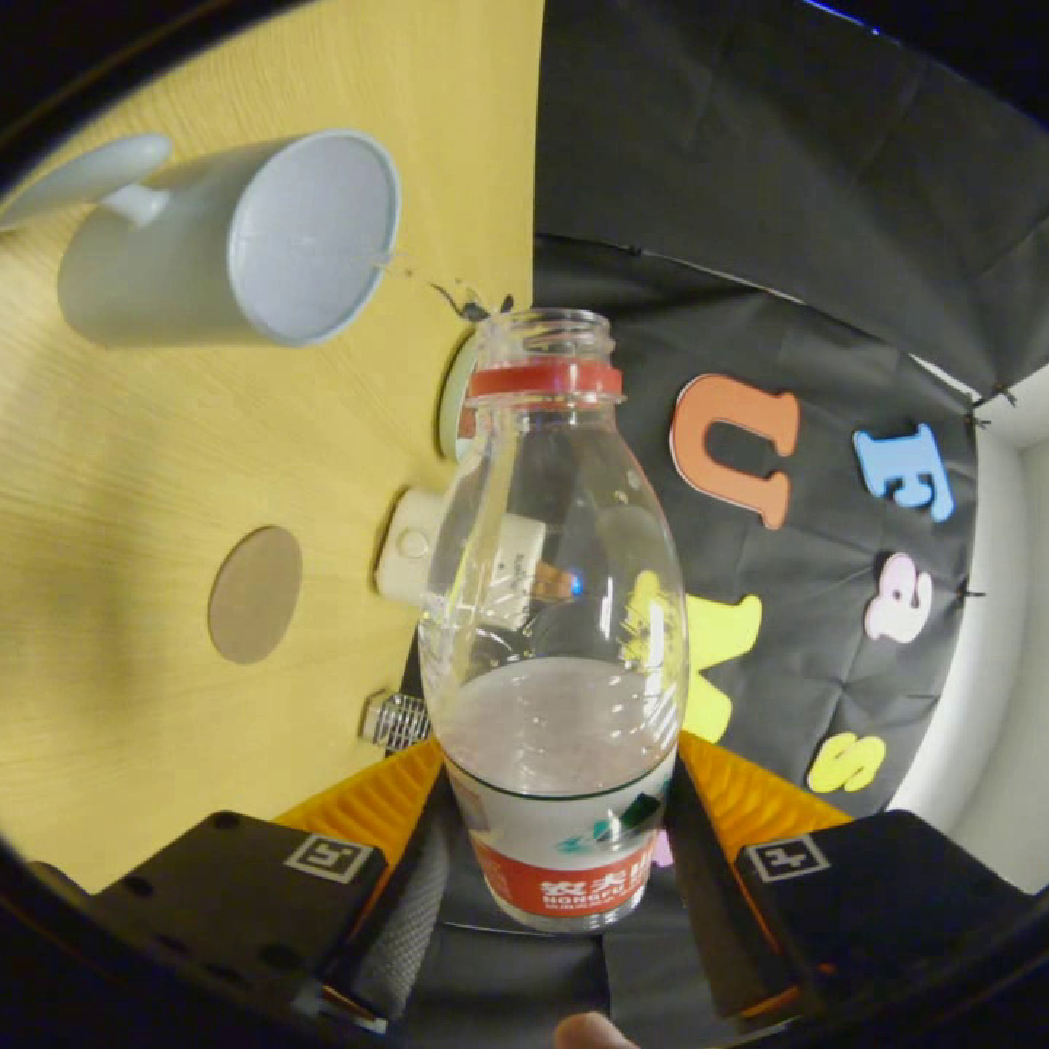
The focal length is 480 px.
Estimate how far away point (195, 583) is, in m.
0.23
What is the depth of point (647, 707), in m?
0.09
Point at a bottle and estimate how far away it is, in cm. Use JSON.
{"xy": [551, 628], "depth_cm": 9.0}
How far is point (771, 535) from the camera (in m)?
0.92
